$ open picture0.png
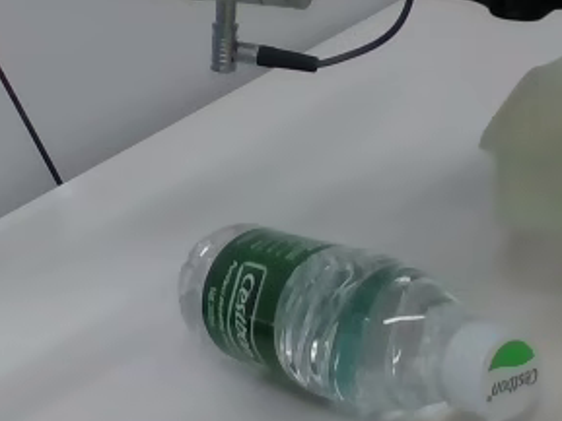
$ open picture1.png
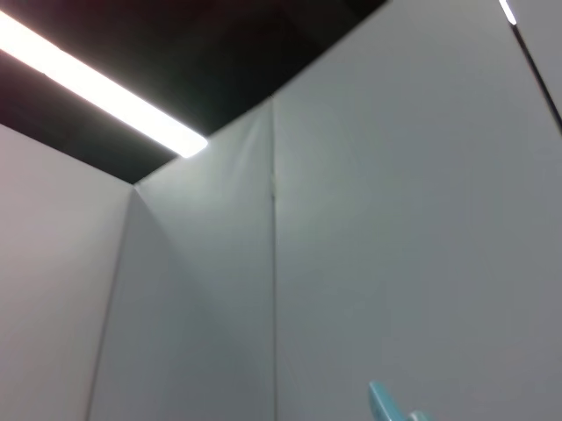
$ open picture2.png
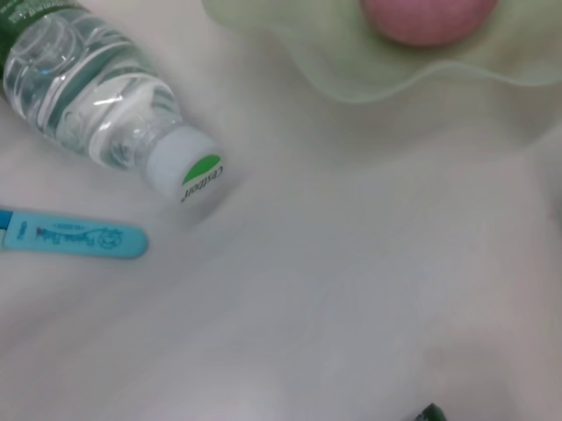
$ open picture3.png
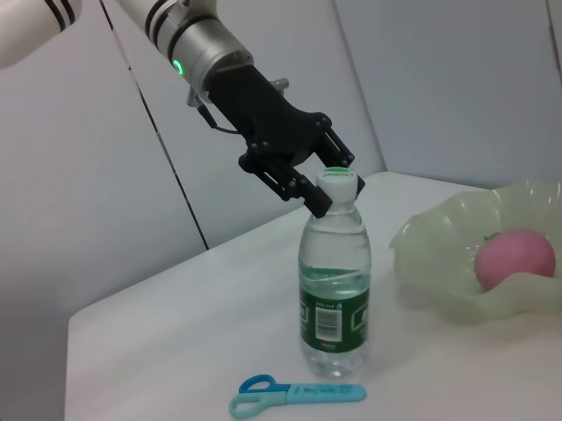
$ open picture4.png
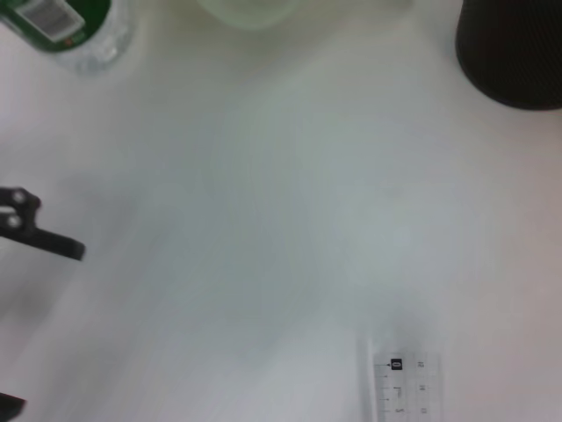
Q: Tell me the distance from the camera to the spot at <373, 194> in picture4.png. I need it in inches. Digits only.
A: 10.9
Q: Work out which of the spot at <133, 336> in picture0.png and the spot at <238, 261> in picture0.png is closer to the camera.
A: spot at <238, 261> in picture0.png
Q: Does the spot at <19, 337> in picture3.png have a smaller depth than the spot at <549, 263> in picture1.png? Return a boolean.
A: false
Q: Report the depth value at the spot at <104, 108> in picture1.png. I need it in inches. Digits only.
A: 125.3
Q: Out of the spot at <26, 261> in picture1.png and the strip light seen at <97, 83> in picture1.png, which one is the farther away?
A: strip light seen at <97, 83> in picture1.png
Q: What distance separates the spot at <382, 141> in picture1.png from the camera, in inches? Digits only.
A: 29.0
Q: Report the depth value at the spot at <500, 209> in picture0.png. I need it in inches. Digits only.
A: 17.9
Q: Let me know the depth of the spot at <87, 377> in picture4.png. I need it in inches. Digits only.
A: 11.2
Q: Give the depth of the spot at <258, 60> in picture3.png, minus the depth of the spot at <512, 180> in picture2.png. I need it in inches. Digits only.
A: 25.5
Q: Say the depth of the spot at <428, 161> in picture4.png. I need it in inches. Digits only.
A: 10.8
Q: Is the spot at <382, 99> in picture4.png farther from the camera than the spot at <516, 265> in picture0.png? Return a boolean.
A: false
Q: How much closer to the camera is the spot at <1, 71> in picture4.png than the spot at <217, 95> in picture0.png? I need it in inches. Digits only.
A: 22.8
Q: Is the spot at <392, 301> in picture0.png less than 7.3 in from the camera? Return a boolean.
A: false
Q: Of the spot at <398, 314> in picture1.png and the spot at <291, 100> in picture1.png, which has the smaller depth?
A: spot at <398, 314> in picture1.png
